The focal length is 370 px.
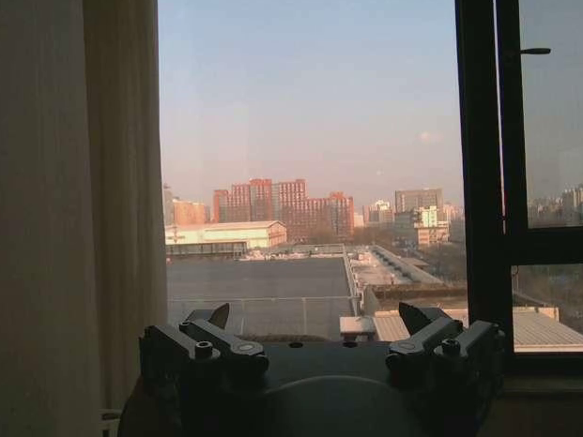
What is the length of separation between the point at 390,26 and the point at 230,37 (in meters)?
0.576

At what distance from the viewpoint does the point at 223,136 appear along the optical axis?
4.531 feet

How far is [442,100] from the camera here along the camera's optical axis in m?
1.330

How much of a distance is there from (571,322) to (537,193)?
47.3 centimetres

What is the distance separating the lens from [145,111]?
4.233ft

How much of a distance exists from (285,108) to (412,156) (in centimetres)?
49.4

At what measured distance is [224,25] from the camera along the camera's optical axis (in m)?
1.359

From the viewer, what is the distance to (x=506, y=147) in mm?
1298

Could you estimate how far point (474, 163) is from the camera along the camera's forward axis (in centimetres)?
130.5

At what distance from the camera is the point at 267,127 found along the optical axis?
1.372 metres

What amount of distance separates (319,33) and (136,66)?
65.3 centimetres

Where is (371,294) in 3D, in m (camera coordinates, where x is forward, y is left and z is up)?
(1.380, -0.298, -0.287)

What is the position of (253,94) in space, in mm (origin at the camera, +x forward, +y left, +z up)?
(1367, 138, 455)

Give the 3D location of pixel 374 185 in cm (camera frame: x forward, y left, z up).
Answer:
(136.4, -30.3, 12.2)

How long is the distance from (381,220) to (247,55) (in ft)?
2.554

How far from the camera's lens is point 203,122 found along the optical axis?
54.36 inches

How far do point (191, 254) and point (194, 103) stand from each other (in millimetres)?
565

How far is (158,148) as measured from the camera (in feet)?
4.299
